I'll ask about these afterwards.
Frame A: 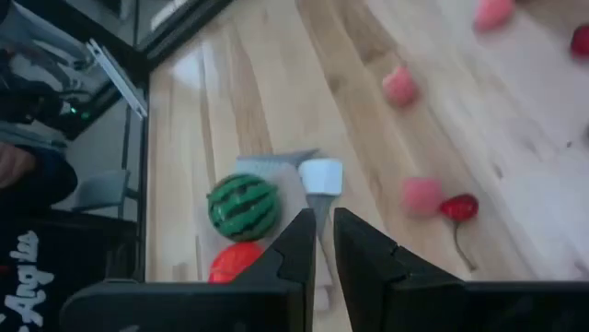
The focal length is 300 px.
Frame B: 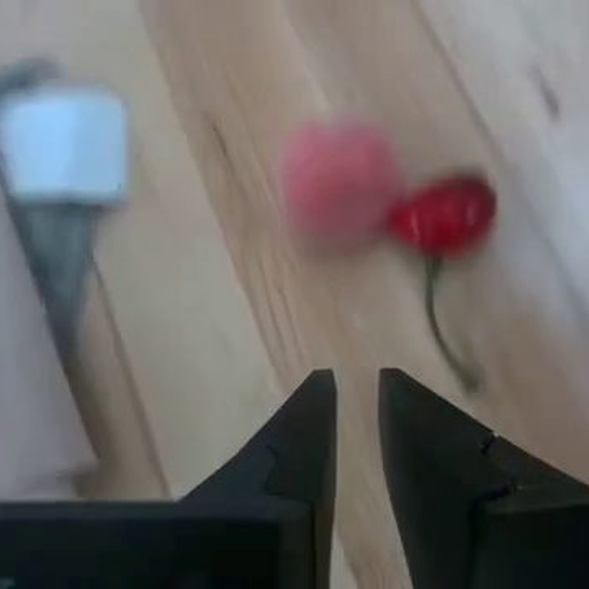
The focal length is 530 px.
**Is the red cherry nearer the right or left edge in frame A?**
right

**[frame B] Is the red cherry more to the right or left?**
right

